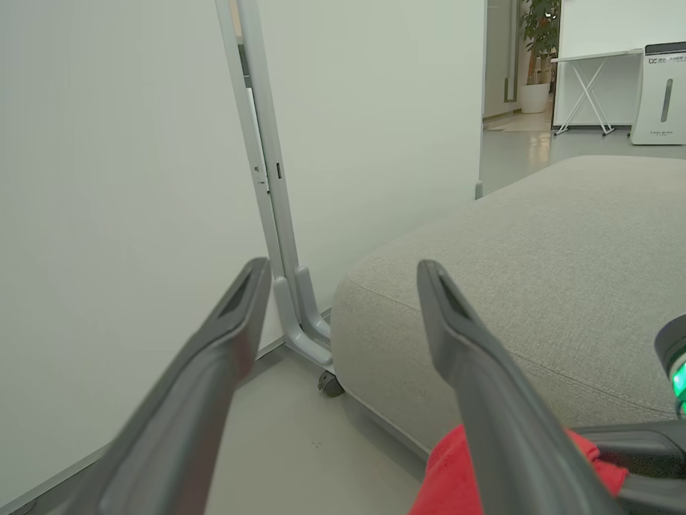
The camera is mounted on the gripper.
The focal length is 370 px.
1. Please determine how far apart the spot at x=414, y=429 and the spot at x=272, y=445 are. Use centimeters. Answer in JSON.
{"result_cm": 31.7}
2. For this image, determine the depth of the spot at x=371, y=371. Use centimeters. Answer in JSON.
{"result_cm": 59.7}
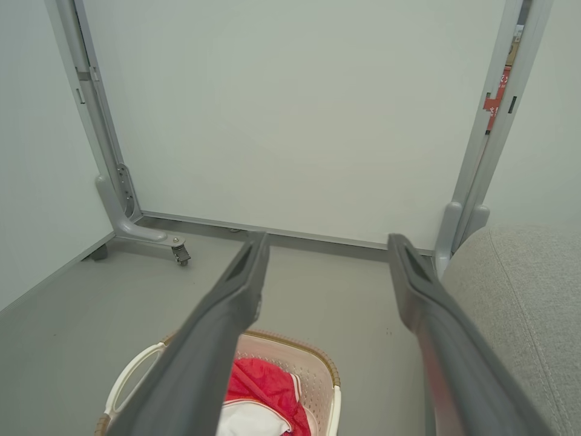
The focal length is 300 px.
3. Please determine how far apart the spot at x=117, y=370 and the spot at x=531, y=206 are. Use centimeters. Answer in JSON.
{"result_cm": 100.4}
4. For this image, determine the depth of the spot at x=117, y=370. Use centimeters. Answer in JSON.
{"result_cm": 62.0}
